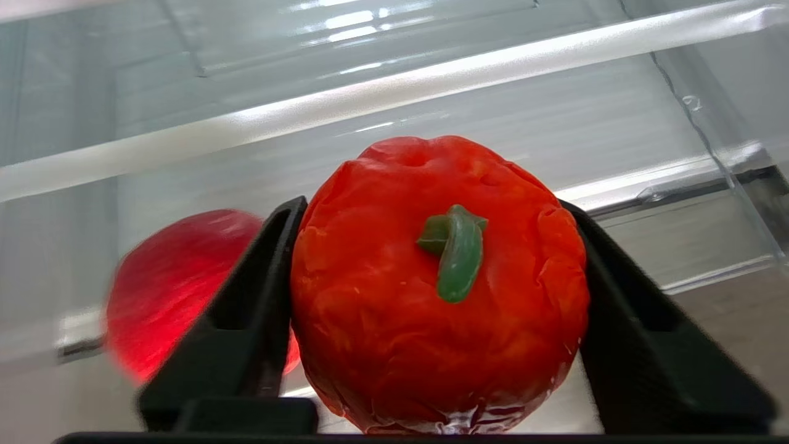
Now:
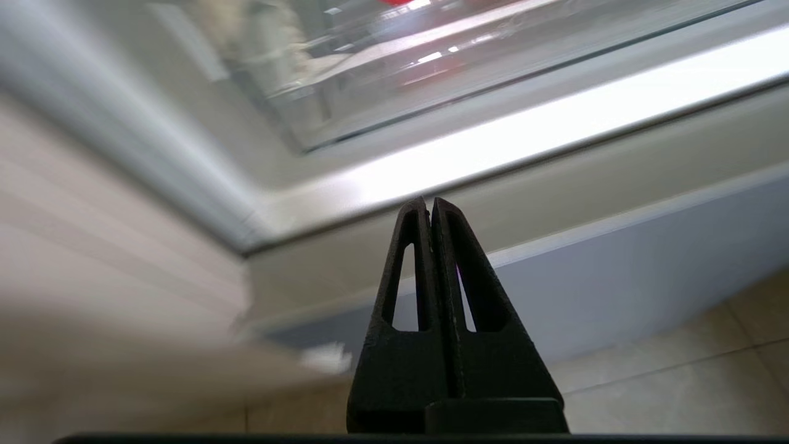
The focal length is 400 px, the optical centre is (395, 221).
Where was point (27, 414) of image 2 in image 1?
out of view
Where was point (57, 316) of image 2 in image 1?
out of view
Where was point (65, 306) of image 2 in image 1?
out of view
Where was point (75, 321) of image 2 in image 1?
out of view
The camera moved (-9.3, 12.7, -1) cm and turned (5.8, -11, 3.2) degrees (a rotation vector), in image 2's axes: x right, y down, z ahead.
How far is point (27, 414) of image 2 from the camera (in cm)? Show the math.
Same point in image 1: out of view, so can't triangulate
Depth: about 62.7 cm
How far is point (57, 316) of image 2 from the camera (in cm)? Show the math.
Same point in image 1: out of view, so can't triangulate
Depth: about 39.5 cm
